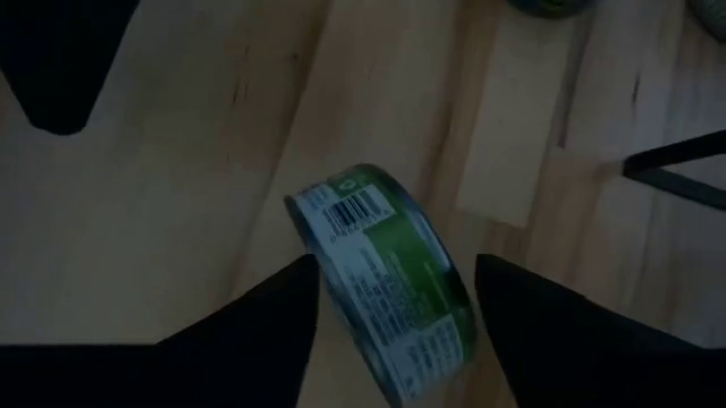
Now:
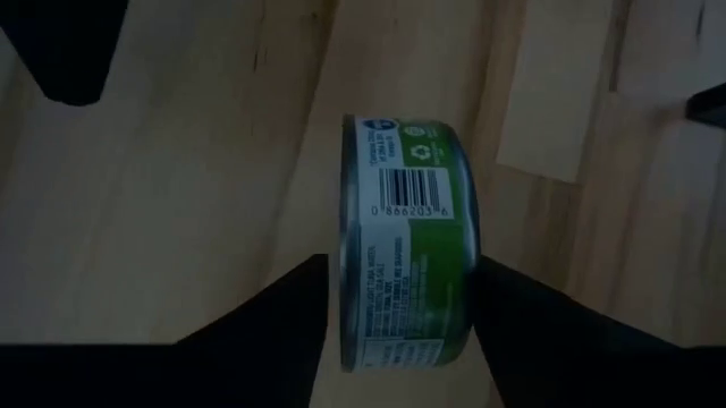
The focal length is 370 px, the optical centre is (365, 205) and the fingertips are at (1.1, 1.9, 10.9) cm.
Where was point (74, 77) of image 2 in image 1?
[62, 107]
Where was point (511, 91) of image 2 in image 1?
[470, 141]
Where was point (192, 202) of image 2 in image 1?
[168, 219]
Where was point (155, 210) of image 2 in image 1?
[132, 225]
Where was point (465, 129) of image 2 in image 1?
[427, 174]
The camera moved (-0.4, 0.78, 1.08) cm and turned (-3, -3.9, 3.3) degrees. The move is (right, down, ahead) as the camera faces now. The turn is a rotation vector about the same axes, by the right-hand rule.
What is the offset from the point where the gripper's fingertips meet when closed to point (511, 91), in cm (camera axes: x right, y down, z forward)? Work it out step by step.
Same point in image 1: (470, 141)
Lens distortion: small
With the camera's turn undone = (470, 141) rotated by (3, 3.9, -3.3) degrees = (495, 112)
Disparity in y = 112 − 91 = 21 px
Pixels from centre = 112 − 205 = -93 px
Depth = (focal length × move down − pixels from centre × move ahead) / disparity = (370 × 0.78 − (-93) × 1.08) / 21 = (288.6 − (-100.44)) / 21 = 389.04 / 21 = 18.5 cm
Right of the camera = (x − centre x) × depth / focal length = (511 − 365) × 18.5 / 370 = 7.3 cm
Down from the camera = (y − centre y) × depth / focal length = (91 − 205) × 18.5 / 370 = -5.7 cm
From the fingertips = (right, down, depth) − fingertips = (7.3, -5.7, 18.5) − (1.1, 1.9, 10.9) = (6.2, -7.6, 7.6) cm
Would closing now pinch that exact spot? no
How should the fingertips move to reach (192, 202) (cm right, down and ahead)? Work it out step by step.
Same point in image 1: (168, 219)
Lens distortion: small
With the camera's turn undone = (168, 219) rotated by (3, 3.9, -3.3) degrees = (200, 210)
Disparity in x = 200 − 192 = 8 px, too small to triangulate
Depth by eye ≈ 17.0 cm
Right of the camera = (x − centre x) × depth / focal length = (192 − 365) × 17.0 / 370 = -7.9 cm
Down from the camera = (y − centre y) × depth / focal length = (202 − 205) × 17.0 / 370 = -0.1 cm
From the fingertips = (right, down, depth) − fingertips = (-7.9, -0.1, 17.0) − (1.1, 1.9, 10.9) = (-9.0, -2.0, 6.1) cm
Would closing now pinch that exact spot? no
